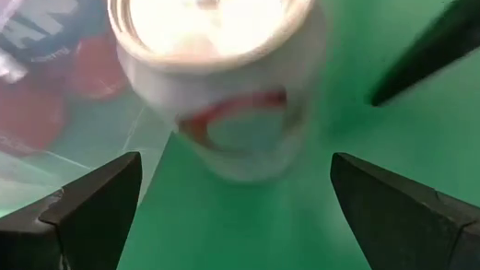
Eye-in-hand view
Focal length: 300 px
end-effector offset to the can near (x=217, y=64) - 1 cm to the left, 4 cm up, 3 cm back
